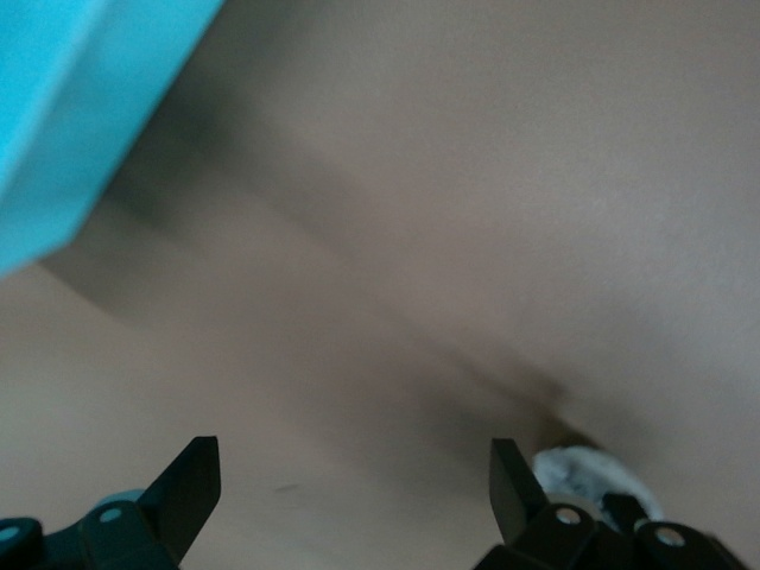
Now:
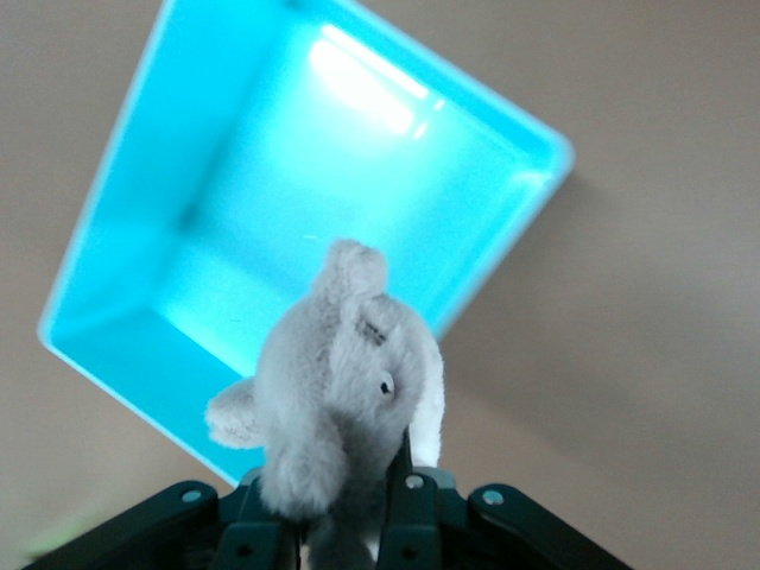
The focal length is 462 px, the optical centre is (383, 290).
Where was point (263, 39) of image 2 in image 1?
out of view
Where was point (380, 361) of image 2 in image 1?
out of view
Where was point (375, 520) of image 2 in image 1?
moved
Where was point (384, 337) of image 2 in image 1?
out of view
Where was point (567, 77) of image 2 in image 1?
out of view
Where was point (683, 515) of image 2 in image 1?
[494, 370]
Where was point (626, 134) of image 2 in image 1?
out of view
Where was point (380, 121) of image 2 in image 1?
out of view
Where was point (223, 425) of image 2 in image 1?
moved
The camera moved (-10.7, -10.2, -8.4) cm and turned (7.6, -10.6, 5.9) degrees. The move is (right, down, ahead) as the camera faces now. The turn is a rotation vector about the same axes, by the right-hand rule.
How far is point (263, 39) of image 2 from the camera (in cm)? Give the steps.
In image 1: out of view, so can't triangulate
Estimated depth ≈ 35.4 cm
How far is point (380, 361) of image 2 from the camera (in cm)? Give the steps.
In image 1: out of view, so can't triangulate
Estimated depth ≈ 12.5 cm
